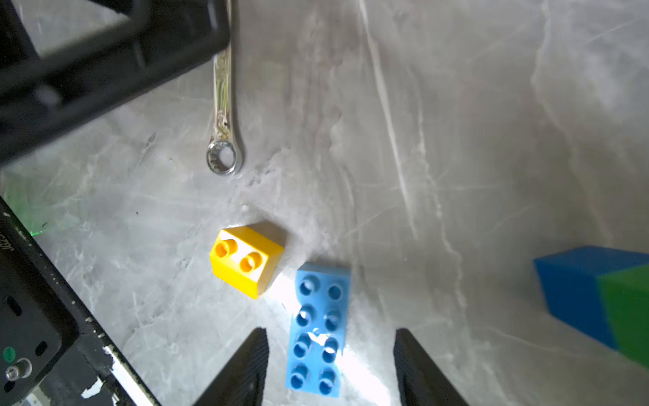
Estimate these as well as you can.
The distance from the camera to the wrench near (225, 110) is 16.4cm.
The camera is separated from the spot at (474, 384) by 14.5cm.
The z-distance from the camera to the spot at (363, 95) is 15.9cm.
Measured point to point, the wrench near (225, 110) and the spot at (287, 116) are 4.1cm apart.
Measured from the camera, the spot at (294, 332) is 14.4cm away.
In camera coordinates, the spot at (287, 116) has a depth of 16.6cm.
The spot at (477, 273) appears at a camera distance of 14.6cm.
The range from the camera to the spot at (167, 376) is 17.3cm.
